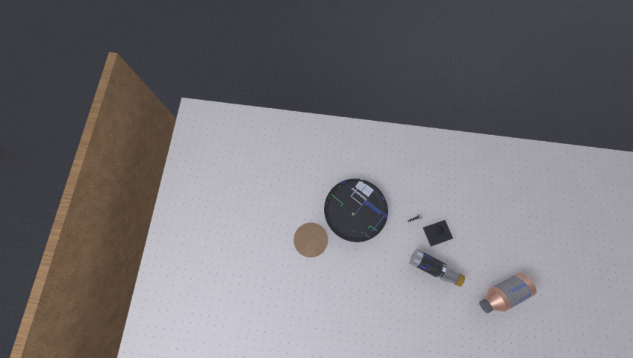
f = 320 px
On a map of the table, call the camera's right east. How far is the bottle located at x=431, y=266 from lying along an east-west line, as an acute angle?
27 degrees

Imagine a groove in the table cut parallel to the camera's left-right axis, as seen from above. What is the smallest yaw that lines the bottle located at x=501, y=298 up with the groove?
25 degrees

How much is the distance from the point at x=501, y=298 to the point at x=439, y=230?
0.206 meters

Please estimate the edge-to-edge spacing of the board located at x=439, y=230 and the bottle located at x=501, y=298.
0.143 meters

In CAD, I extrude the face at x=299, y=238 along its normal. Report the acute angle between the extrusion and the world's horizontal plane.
90 degrees

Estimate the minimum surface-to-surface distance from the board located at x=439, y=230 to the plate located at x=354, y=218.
0.101 meters

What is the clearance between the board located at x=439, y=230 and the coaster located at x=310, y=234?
0.253 meters

